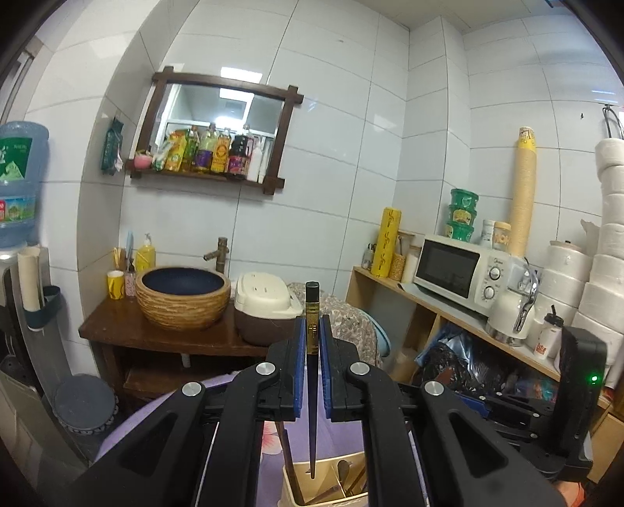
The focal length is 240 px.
Prompt: distance camera the surface at column 357, row 175
I need it in m. Round it. Format: JSON
Response: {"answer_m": 1.3}

Prompt: distance camera the surface at column 392, row 161
I need it in m. Round it. Format: JSON
Response: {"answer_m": 1.3}

Prompt: distance camera the surface at column 351, row 204
I need it in m. Round it. Format: JSON
Response: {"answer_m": 1.3}

Prompt: distance camera the surface at column 343, row 209
I need it in m. Round it. Format: JSON
Response: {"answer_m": 1.3}

Prompt: Does the surface at column 360, row 458 appear deeper in the image than the surface at column 382, row 386? Format: JSON
Response: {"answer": true}

Prompt: If you measured straight from the surface at column 392, row 161 to the surface at column 382, row 386 with a ruler, what would you get (m)? Round it. Format: JSON
Response: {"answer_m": 1.5}

Prompt: Tell me how far it is between the surface at column 343, row 209 and the surface at column 341, row 363. I need it in m. Round it. Format: JSON
Response: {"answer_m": 1.2}

Prompt: I need to know: is the surface at column 341, row 363 over 0.2 metres from the camera? Format: JSON
Response: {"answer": false}

